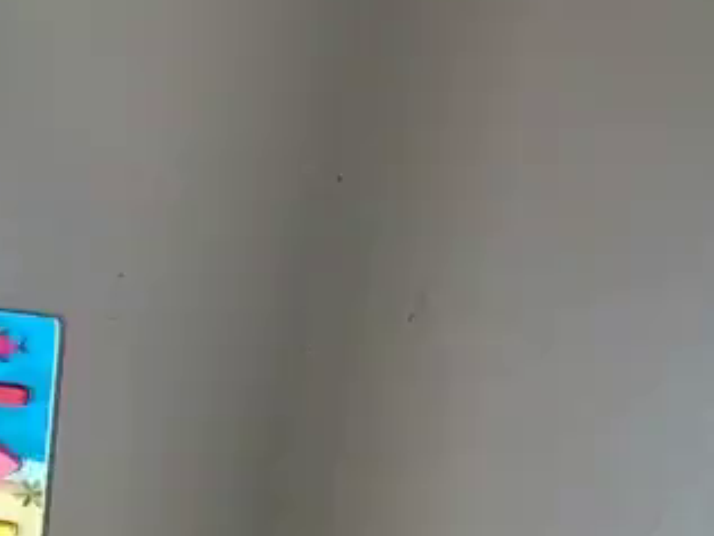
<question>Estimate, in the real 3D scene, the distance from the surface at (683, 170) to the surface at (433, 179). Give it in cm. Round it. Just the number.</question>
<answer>17</answer>
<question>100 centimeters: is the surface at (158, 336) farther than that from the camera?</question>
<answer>No</answer>
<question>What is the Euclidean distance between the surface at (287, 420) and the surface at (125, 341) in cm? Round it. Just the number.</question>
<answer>12</answer>
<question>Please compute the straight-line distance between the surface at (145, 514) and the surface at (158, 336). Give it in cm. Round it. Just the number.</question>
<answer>12</answer>
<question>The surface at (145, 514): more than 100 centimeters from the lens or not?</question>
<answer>No</answer>
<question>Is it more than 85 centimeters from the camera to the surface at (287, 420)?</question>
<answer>No</answer>
